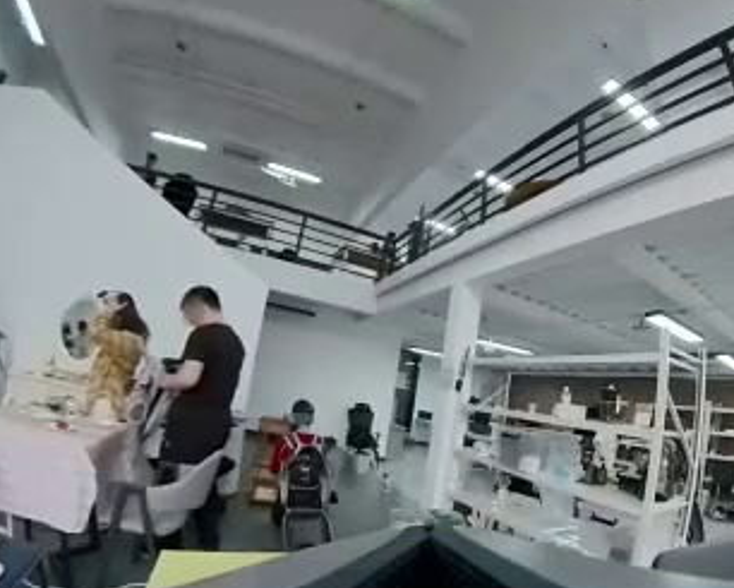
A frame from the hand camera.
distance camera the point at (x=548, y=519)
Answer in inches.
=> 87.9in.
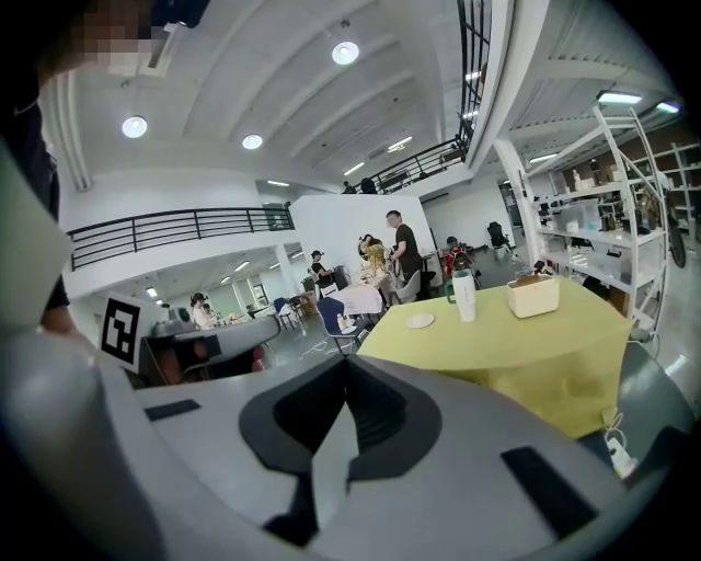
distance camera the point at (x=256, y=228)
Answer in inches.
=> 181.1in.
